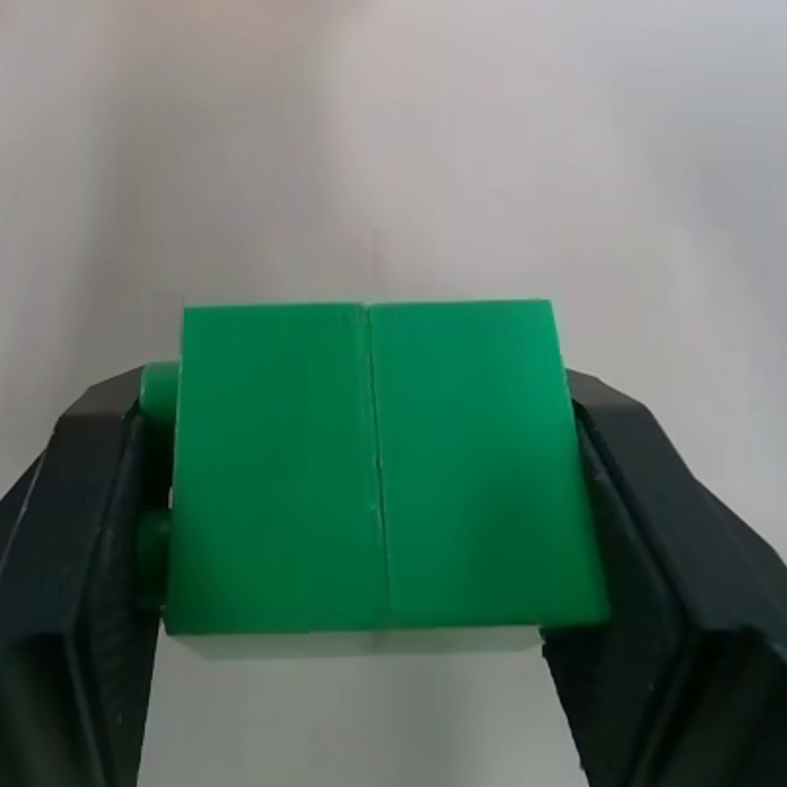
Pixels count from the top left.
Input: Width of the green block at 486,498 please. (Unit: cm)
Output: The green block at 486,498: about 2 cm.
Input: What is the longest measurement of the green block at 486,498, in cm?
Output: around 3 cm
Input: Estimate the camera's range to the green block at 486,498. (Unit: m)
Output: Its depth is about 0.07 m.
